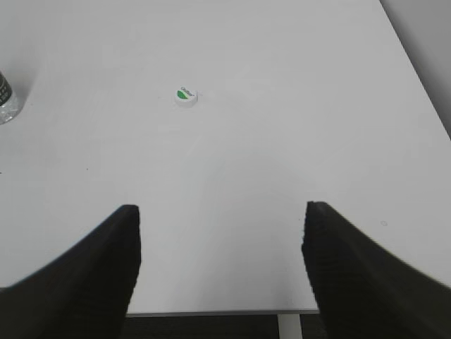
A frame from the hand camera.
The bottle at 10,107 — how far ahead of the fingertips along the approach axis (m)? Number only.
0.336
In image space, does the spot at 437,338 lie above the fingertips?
no
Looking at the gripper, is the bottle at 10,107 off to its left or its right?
left
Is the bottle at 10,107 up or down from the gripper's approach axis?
down
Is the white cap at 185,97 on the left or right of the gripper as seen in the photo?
left
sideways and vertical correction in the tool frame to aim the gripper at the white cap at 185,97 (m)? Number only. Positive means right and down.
[-0.045, 0.047]
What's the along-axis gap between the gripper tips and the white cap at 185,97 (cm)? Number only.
35.9
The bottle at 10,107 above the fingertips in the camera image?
yes
